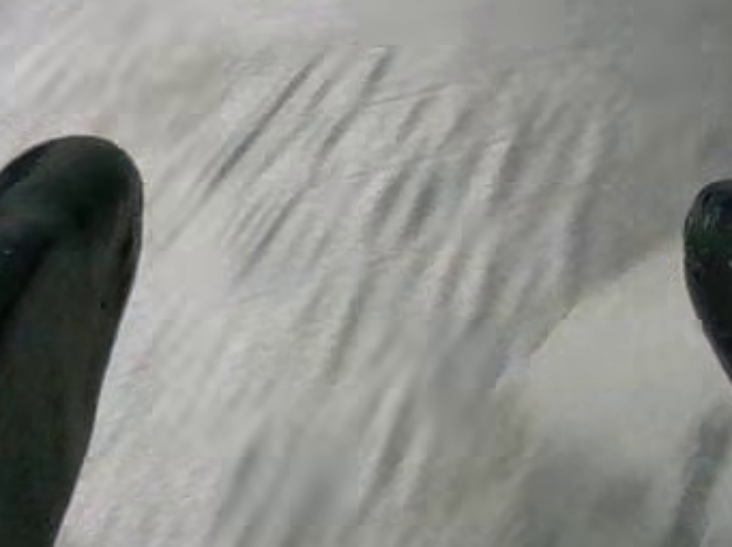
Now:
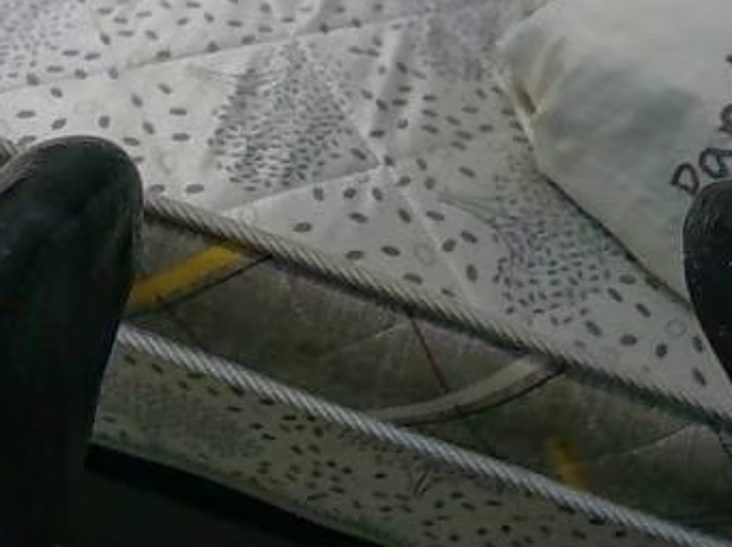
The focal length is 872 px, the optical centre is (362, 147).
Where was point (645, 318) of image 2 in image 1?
out of view
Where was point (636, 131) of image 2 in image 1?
[604, 505]
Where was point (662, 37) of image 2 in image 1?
[615, 408]
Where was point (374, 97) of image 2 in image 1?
[374, 455]
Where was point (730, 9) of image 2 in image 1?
[679, 376]
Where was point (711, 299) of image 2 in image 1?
on the gripper
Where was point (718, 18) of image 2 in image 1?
[666, 387]
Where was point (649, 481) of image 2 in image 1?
out of view
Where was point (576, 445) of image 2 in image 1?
out of view
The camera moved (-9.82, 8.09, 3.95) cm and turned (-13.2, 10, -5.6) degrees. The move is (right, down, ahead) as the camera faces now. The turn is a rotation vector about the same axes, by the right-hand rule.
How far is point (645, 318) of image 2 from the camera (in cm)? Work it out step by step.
Match in image 1: out of view, so can't triangulate
Estimated depth ≈ 40.7 cm
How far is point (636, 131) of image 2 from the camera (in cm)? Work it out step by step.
Match in image 1: (604, 505)
Lens distortion: small
With the camera's turn undone = (604, 505) rotated by (13.2, -10, 5.6) degrees = (413, 293)
Parallax in x = 413 − 636 = -223 px
Pixels from centre = 413 − 362 = 51 px
Depth = (focal length × move right − pixels from centre × move ahead) ÷ parallax = (872 × (-9.82) − 51 × 3.95) ÷ (-223) = (-8563.04 − 201.45) ÷ (-223) = -8764.49 ÷ (-223) = 39.3 cm
